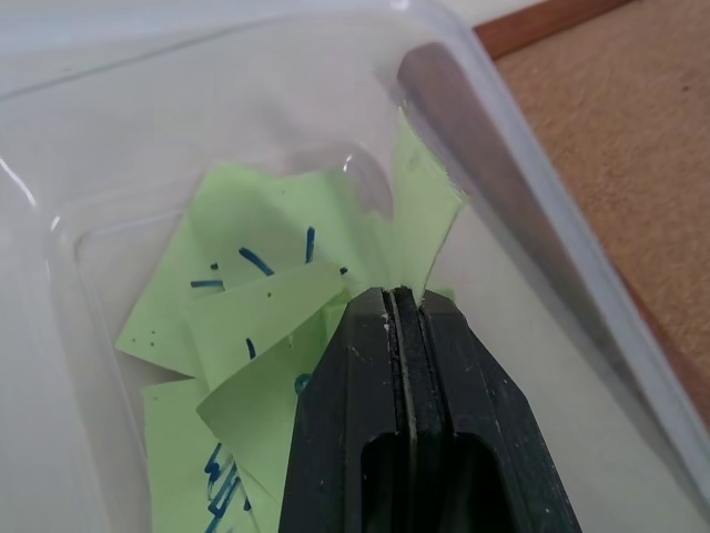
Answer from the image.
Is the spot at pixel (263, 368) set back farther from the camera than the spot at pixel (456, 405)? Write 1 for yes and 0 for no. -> 1
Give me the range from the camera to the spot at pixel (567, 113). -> around 196 millimetres
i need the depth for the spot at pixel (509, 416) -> around 62 millimetres
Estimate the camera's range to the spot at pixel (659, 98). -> around 220 millimetres
